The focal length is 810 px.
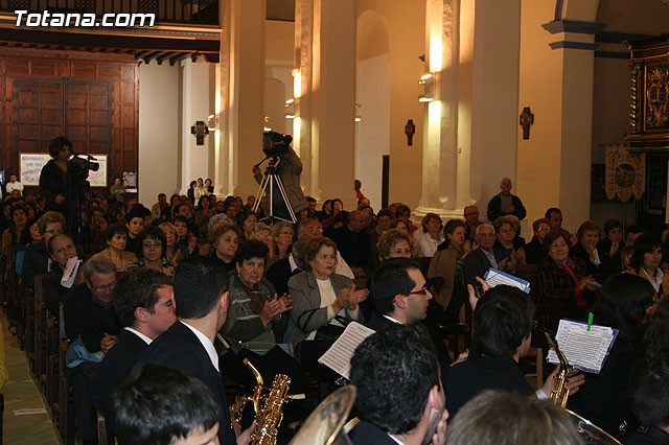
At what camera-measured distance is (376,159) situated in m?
23.8

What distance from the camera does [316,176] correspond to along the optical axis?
48.0 feet

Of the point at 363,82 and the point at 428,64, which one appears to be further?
the point at 363,82

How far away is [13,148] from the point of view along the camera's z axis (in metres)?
25.5

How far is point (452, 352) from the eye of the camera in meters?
8.30

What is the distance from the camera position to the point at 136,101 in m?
26.8

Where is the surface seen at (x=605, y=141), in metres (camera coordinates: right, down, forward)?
(5.32, -1.59, 15.96)

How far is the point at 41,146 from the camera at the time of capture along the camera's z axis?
2586 centimetres

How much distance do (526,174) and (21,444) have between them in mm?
12077

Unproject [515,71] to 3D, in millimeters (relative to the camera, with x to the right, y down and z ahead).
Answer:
(2405, -2003, 10781)

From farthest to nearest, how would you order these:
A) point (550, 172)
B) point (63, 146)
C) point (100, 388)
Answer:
1. point (550, 172)
2. point (63, 146)
3. point (100, 388)

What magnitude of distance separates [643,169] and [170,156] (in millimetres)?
17747

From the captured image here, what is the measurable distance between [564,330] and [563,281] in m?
3.51

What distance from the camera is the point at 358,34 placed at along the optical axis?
23703mm

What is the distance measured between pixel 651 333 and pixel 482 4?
7603mm

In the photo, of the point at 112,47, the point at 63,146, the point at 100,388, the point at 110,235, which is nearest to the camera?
the point at 100,388

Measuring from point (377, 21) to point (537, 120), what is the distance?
8512mm

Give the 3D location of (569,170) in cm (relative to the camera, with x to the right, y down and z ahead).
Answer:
(432, -95, 1495)

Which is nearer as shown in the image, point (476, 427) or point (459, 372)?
point (476, 427)

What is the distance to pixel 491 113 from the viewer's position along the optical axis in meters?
10.7

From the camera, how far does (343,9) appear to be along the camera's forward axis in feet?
46.6

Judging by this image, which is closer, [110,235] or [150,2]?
[110,235]

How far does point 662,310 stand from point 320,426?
276cm
